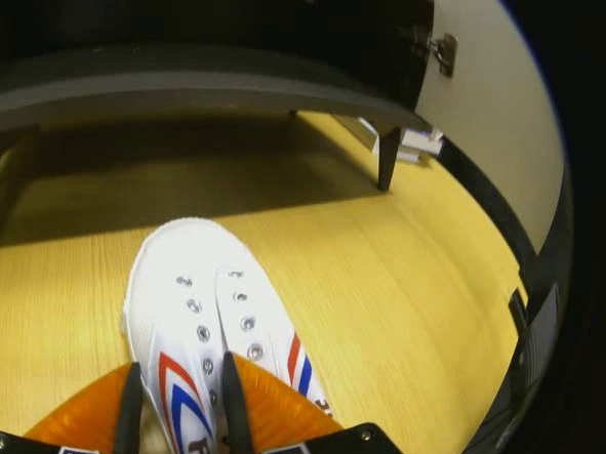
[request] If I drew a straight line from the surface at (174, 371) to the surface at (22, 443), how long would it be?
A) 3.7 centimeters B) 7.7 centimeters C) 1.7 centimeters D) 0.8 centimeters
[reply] B)
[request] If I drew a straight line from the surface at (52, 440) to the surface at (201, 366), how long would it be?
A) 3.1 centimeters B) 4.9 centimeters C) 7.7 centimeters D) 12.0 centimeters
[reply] C)
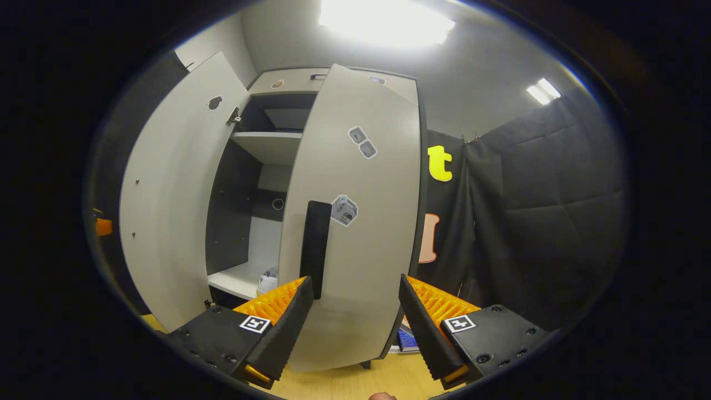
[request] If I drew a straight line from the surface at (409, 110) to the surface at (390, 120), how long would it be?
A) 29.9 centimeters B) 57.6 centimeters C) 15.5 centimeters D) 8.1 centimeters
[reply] D)
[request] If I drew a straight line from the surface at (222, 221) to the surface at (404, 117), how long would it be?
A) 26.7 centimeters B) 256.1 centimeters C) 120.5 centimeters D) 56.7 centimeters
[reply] D)
